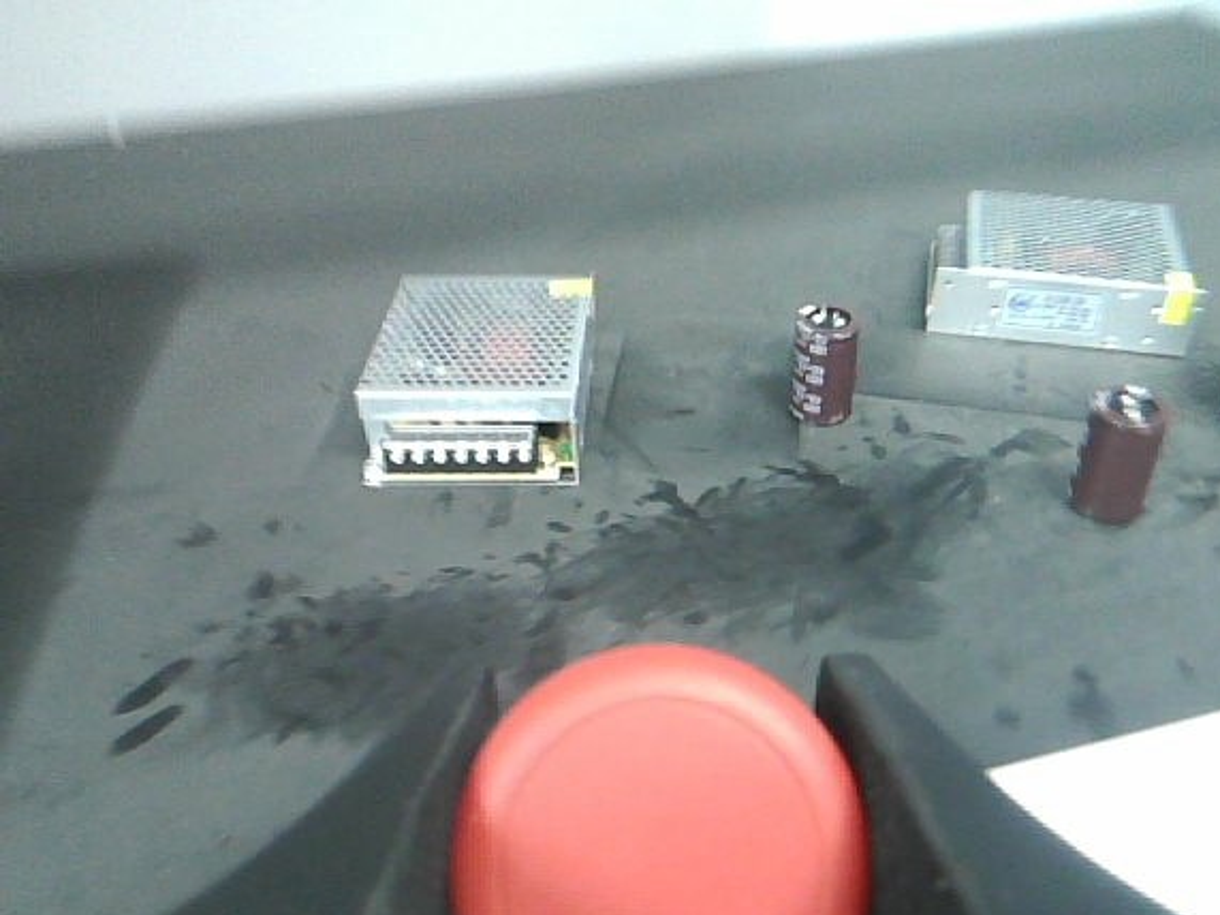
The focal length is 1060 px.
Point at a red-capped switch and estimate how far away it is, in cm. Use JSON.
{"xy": [659, 836], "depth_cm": 8.7}
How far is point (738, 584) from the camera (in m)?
0.422
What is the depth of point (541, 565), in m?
0.433
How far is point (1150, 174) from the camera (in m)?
0.733
